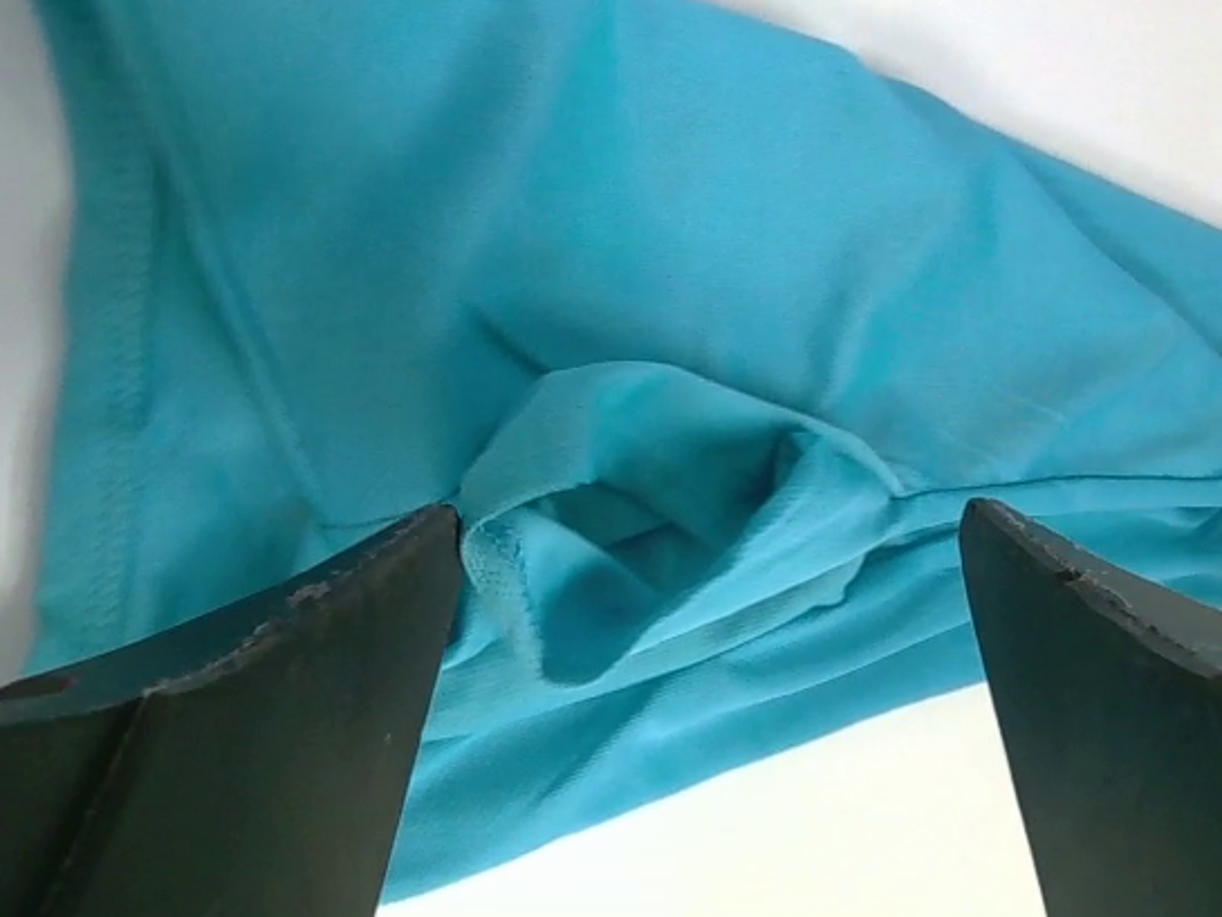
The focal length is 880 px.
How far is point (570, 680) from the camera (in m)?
0.209
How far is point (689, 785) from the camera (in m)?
0.270
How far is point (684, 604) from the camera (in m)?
0.217
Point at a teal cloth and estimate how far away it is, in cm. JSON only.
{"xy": [503, 229], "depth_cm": 19.6}
